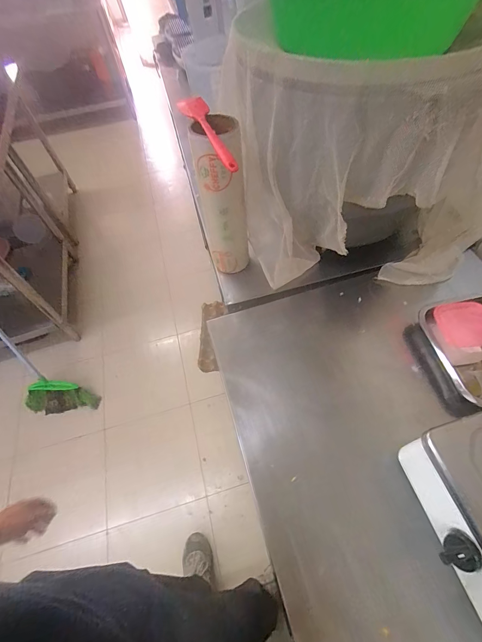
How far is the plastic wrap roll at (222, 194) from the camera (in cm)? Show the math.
Endpoints: (211, 113), (234, 273)
Physical size ≈ 33.9 cm
Apparent size = √((234 − 211)² + (273 − 113)²) = 162 px
Focal length ≈ 310 px
Depth = focal length × physical size ÷ apparent size = 310 × 33.9 ÷ 162 = 64.9 cm
